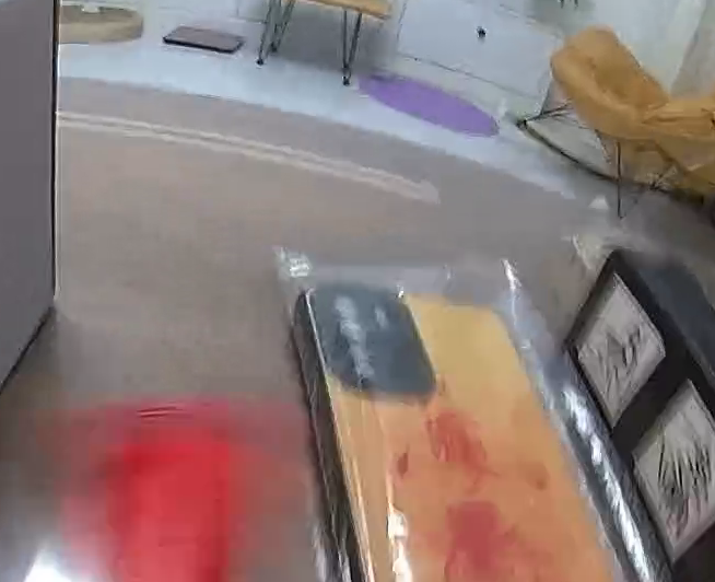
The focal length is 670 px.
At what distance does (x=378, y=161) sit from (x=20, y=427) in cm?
22.8

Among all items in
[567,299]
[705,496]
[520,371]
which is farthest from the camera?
[567,299]

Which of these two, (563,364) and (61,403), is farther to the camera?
(563,364)

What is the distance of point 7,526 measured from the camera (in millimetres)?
117

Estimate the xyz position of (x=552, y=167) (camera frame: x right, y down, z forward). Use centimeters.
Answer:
(60.9, -40.0, 201.4)

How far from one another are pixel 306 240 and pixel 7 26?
142mm

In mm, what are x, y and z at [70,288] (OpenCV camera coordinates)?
(-83, -3, 186)

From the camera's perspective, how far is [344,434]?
0.150 metres

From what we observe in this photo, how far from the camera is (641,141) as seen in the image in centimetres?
163.7

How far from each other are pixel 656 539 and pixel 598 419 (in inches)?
1.57

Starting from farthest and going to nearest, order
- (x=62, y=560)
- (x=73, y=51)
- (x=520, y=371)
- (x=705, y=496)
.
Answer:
(x=73, y=51), (x=520, y=371), (x=705, y=496), (x=62, y=560)

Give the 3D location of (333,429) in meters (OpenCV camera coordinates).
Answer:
(-0.005, 0.031, 0.151)

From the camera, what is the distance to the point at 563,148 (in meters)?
2.160

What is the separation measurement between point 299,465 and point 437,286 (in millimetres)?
86

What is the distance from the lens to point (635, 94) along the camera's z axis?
5.868ft

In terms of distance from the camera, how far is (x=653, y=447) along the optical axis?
0.520 feet

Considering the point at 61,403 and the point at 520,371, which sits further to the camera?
the point at 520,371

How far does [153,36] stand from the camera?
85.94 inches

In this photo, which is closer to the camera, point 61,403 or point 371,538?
point 371,538

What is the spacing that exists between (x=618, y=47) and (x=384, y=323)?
6.553ft

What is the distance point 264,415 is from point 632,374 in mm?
99

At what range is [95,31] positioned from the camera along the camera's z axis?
2034mm

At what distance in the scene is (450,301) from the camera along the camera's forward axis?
0.210m
